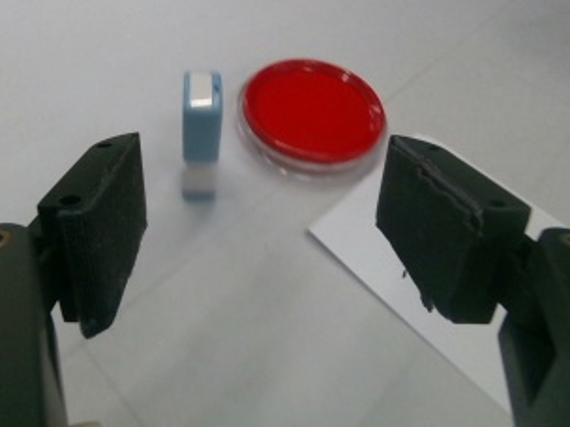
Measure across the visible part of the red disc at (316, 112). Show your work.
Actual span ≈ 7.4 cm
Edge pixels: (247, 89), (382, 134)
Span in pixels = √((382 - 247)² + (134 - 89)²) = 142 px
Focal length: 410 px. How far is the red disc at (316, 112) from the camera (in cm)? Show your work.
Distance = focal length × actual span / span in pixels = 410 × 7.4 / 142 = 21.4 cm
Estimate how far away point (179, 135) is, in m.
0.214
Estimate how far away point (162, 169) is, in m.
0.200
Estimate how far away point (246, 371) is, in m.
0.149
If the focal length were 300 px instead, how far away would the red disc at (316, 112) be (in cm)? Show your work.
Distance = focal length × actual span / span in pixels = 300 × 7.4 / 142 = 15.6 cm
